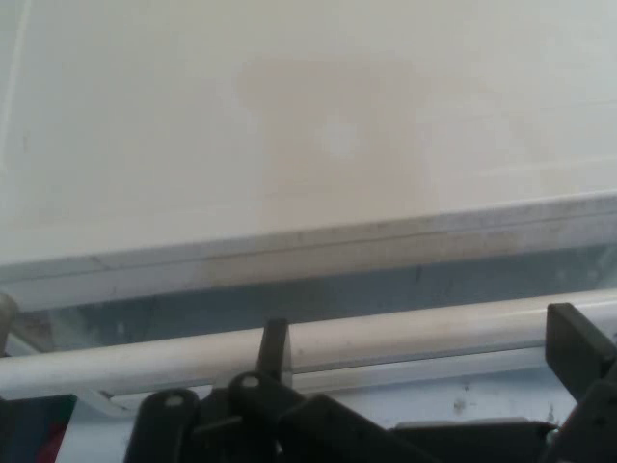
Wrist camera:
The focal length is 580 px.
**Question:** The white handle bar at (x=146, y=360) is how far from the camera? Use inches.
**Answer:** 10.5 inches

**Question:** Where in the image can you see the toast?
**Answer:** No toast in view, so I can't say.

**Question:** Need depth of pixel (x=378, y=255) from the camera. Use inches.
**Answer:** 11.8 inches

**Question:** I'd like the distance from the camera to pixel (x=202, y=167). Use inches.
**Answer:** 11.7 inches

